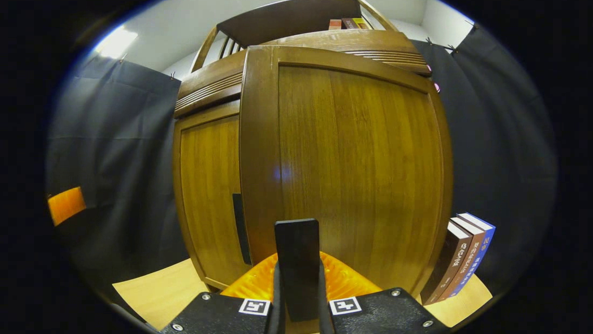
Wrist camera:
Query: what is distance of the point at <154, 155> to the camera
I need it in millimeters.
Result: around 769 mm
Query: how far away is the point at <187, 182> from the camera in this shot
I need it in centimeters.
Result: around 31.6 cm
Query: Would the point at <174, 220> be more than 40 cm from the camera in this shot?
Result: yes
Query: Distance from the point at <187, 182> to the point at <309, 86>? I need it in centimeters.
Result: around 32.0 cm
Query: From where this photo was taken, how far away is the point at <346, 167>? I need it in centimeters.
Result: around 16.1 cm
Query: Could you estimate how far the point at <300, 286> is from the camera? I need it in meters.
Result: around 0.088 m
